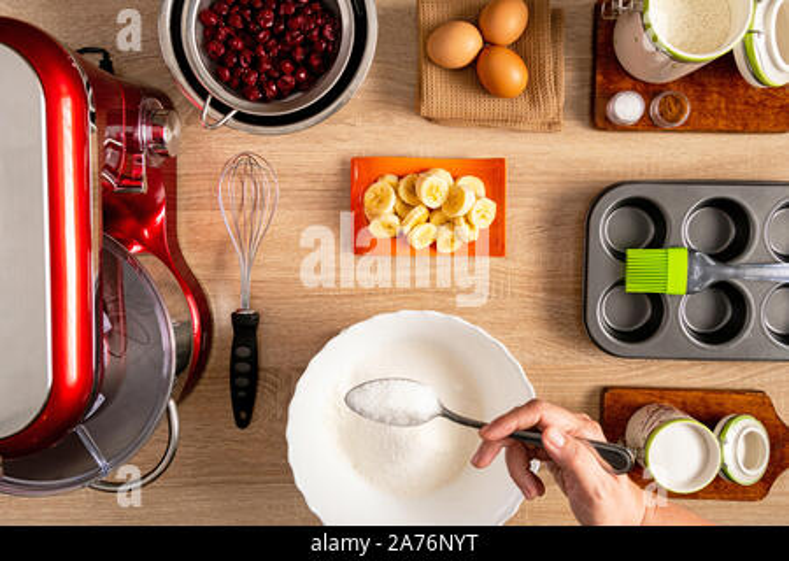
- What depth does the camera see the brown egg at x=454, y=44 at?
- 26 inches.
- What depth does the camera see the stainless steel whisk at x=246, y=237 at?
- 29 inches.
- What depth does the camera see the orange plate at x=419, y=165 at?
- 28 inches.
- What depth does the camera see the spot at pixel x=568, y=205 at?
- 29 inches.
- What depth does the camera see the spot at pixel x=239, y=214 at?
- 29 inches.
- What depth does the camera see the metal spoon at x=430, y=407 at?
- 27 inches.
